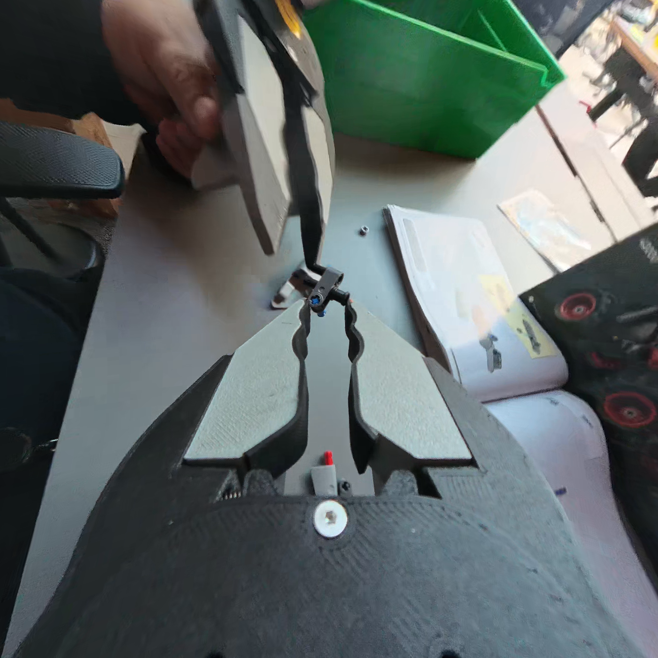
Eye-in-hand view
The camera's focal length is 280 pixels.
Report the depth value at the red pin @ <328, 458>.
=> 166 mm
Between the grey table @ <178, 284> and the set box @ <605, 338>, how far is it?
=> 322 mm
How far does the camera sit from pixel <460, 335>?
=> 218 mm
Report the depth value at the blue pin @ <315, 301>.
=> 131 mm
